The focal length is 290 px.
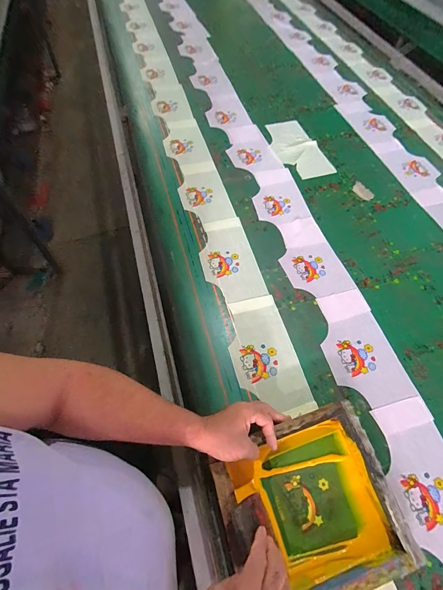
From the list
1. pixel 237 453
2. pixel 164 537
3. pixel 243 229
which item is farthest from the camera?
pixel 243 229

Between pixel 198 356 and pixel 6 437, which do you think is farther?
pixel 198 356

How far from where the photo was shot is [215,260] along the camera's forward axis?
29.36 inches

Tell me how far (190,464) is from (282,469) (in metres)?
0.17

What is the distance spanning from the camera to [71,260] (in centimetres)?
166.9

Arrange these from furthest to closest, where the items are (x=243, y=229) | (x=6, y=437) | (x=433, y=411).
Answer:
(x=243, y=229) → (x=433, y=411) → (x=6, y=437)

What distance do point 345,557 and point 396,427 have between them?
236 mm

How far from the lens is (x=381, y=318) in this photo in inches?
26.80

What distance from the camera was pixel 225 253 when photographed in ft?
2.49

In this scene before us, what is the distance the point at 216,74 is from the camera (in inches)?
44.42

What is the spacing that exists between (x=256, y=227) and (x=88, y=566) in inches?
28.38

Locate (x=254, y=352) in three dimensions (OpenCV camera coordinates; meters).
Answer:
(0.072, 0.124, 0.629)

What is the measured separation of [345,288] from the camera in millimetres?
716

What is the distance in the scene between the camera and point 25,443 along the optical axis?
0.28 m

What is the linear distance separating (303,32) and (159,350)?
5.386 feet

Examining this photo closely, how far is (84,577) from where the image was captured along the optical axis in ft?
0.83

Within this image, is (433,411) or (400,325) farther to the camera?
(400,325)

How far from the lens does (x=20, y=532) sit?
0.745 feet

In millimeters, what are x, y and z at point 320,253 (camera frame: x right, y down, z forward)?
(259, -110, 764)

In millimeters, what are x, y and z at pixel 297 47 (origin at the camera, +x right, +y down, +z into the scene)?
(333, -1088, 1280)

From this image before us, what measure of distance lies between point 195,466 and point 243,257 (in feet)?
1.56

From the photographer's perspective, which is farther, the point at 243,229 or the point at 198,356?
the point at 243,229

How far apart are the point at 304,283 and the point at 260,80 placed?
0.92 meters
